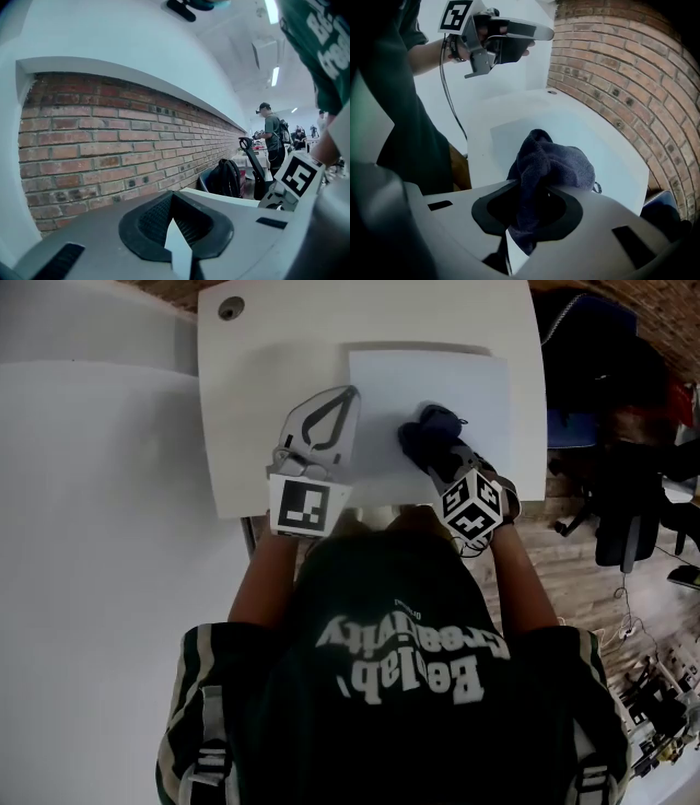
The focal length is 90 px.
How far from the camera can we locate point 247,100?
3085mm

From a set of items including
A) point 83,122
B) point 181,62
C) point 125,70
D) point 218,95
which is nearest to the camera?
point 83,122

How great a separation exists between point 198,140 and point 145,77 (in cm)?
66.6

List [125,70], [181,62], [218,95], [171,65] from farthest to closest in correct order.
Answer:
[218,95]
[181,62]
[171,65]
[125,70]

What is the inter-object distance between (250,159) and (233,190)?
43.3cm

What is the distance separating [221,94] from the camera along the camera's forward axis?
1.266 m

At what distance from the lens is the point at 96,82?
0.350 m

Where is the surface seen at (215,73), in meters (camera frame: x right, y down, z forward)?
(0.672, -1.101, 1.340)

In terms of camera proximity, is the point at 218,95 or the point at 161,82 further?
the point at 218,95

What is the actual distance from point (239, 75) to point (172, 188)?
11.961ft

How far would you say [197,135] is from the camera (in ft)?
2.870

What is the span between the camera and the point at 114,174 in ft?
1.189

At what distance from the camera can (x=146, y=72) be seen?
395 mm

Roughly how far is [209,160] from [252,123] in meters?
4.278

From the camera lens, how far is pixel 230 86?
2332 mm

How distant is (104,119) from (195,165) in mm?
727

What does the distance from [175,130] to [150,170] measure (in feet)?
1.093

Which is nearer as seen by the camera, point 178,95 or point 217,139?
point 178,95

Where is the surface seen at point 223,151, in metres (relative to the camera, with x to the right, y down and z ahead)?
(0.744, 0.169, 1.355)

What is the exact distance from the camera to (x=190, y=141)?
2.597ft

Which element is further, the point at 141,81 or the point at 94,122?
the point at 141,81

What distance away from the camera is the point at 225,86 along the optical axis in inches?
63.77

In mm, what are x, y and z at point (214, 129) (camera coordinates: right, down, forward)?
(520, -140, 1208)
